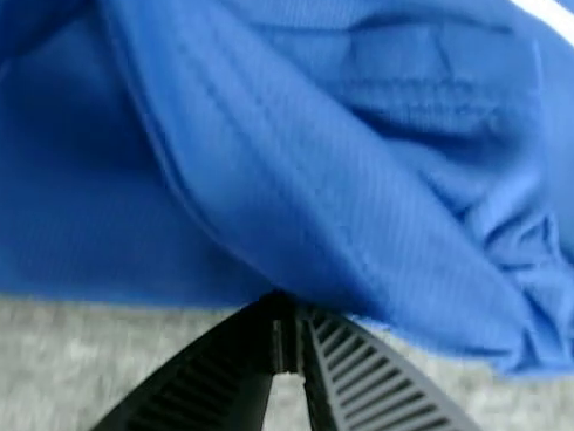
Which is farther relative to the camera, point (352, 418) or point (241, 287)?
point (241, 287)

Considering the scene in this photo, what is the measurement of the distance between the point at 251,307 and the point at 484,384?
0.058 metres

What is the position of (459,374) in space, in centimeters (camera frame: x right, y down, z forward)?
(4.1, 3.7, 12.4)

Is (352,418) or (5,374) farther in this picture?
(5,374)

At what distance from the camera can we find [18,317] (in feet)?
0.406

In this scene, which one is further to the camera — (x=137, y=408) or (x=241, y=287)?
(x=241, y=287)

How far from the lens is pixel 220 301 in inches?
4.95

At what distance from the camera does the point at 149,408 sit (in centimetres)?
8.8

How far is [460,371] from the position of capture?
4.89 inches

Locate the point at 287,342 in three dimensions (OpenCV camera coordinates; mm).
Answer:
(0, 28, 118)

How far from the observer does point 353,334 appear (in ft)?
0.349

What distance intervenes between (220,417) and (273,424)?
4.1cm

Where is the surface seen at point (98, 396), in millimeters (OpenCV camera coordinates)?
(-44, 42, 126)

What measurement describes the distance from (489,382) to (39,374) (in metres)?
0.105

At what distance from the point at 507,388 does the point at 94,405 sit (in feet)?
0.318

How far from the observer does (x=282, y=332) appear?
117mm

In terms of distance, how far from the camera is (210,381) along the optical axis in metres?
0.096

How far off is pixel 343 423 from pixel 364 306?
4.1cm

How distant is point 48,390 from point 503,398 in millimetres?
106

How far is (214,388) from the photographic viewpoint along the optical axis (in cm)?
9.5

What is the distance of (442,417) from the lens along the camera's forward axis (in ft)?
0.276
